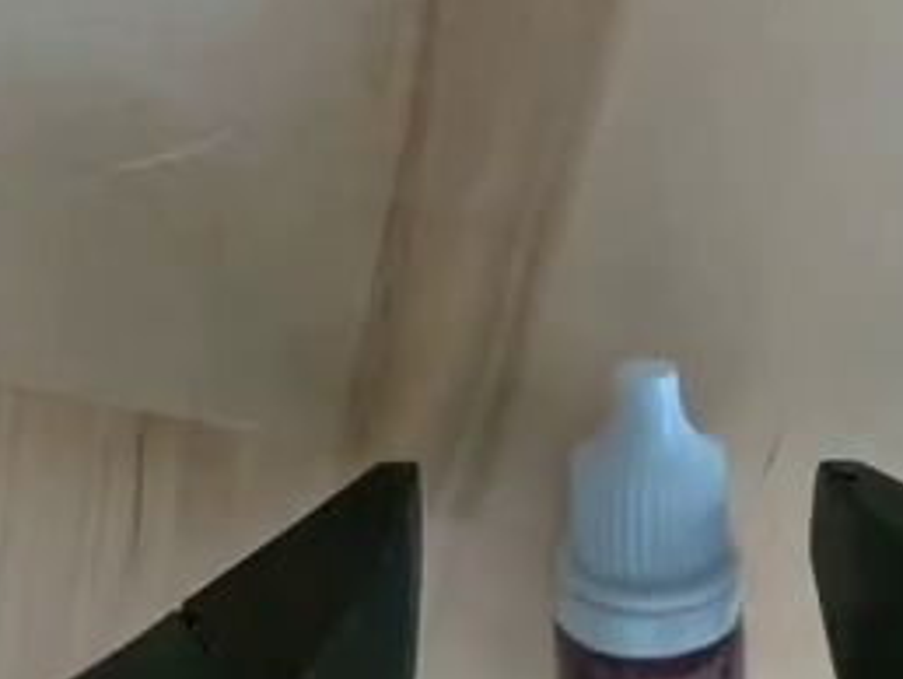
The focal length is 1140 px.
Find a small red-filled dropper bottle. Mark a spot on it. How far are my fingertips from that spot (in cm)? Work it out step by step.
Where the fingertips would meet: at (643, 526), depth ≈ 10.9 cm
Small red-filled dropper bottle: at (652, 565), depth ≈ 10.4 cm
Ahead = object depth − fingertip depth = 10.4 − 10.9 = -0.5 cm
Right of the fingertips ≈ 0.0 cm
Down from the fingertips ≈ 0.3 cm
Total distance = √(ahead² + right² + down²) = √((-0.5)² + 0.0² + 0.3²) = 0.6 cm
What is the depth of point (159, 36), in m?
0.101
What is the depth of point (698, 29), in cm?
10.6
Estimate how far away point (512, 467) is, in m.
0.117
